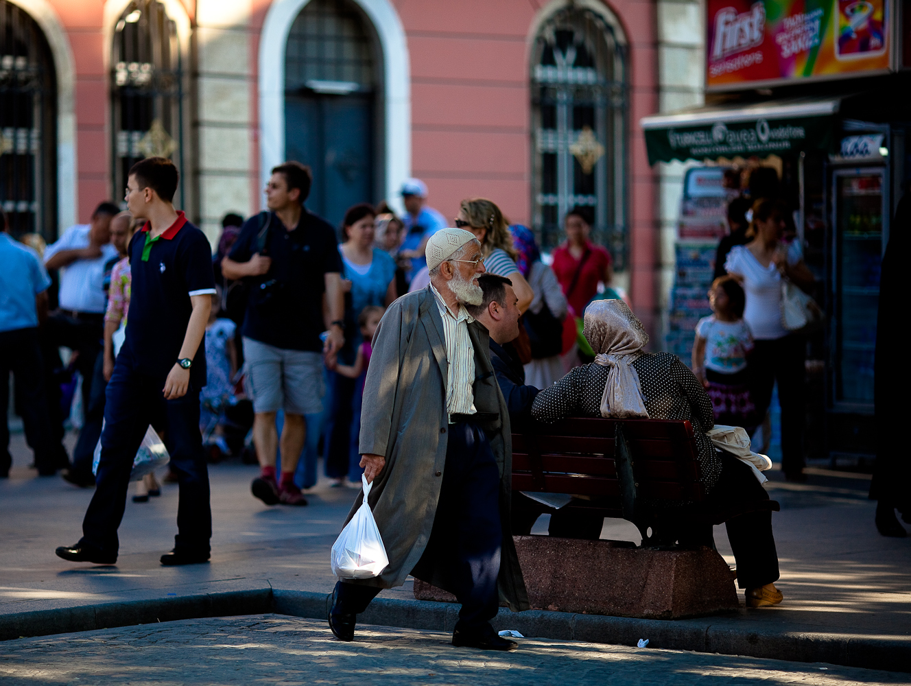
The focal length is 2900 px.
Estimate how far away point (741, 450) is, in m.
12.42
